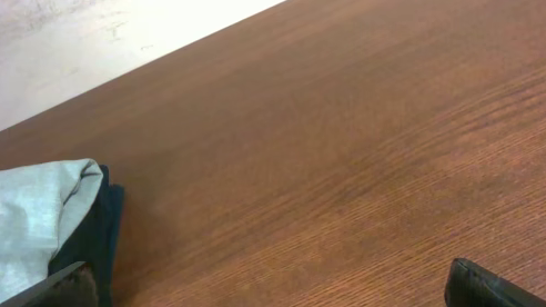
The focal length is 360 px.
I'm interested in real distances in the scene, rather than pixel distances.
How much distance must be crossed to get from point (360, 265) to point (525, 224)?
107mm

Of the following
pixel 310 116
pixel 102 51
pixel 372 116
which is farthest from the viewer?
pixel 102 51

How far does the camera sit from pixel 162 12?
1.811 ft

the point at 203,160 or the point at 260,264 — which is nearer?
the point at 260,264

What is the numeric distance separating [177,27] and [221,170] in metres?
0.328

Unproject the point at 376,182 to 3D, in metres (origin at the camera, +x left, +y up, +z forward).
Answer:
(-0.081, -0.023, 0.283)

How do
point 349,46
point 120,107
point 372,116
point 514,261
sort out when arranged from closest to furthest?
point 514,261, point 372,116, point 349,46, point 120,107

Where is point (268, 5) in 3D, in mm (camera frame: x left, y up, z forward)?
(8, 245, 593)

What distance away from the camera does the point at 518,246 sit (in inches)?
8.57

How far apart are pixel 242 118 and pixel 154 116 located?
134 mm

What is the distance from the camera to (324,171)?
30.8 cm

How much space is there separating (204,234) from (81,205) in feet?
0.325

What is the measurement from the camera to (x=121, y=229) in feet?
1.095

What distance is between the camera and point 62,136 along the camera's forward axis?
0.502 metres

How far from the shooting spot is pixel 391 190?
0.898 feet

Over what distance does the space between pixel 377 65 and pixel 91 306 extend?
36.4cm

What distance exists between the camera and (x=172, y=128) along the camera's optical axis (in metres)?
0.429

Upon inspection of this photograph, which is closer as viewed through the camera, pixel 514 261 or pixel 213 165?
pixel 514 261

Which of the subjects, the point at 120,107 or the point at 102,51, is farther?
the point at 102,51

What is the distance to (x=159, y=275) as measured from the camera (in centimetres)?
28.4

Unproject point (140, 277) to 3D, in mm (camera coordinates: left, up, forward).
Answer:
(106, -99, 289)

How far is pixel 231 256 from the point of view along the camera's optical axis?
276 mm

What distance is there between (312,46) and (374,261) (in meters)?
0.308
